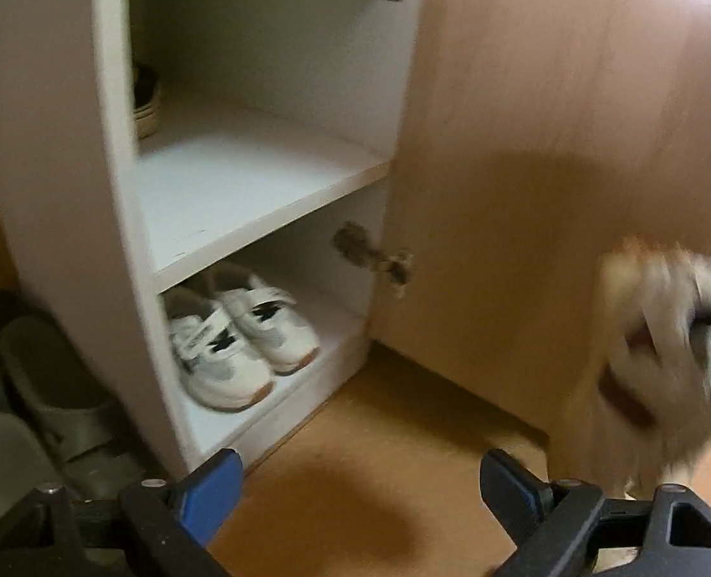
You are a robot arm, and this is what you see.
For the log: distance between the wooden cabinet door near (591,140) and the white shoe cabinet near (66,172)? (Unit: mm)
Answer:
379 mm.
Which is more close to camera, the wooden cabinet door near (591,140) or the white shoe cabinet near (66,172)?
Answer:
The white shoe cabinet.
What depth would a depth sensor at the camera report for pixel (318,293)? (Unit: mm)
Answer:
606 mm.
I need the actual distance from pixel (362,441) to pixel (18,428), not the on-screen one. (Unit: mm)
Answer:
390 mm.
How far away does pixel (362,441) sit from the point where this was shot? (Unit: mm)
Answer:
545 mm.
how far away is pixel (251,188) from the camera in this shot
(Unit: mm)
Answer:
374 mm.
